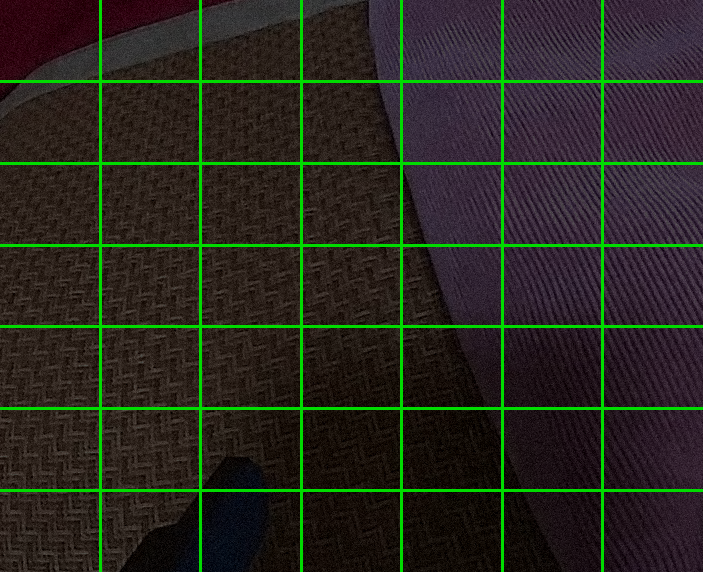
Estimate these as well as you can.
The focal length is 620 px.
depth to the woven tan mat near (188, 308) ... 9.2 inches
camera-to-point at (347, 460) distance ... 7.2 inches
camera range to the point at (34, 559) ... 7.3 inches
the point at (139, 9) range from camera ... 16.7 inches
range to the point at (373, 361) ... 7.9 inches
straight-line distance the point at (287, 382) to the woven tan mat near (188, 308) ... 2.2 inches
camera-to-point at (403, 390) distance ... 7.6 inches
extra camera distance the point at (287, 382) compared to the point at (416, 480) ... 1.2 inches
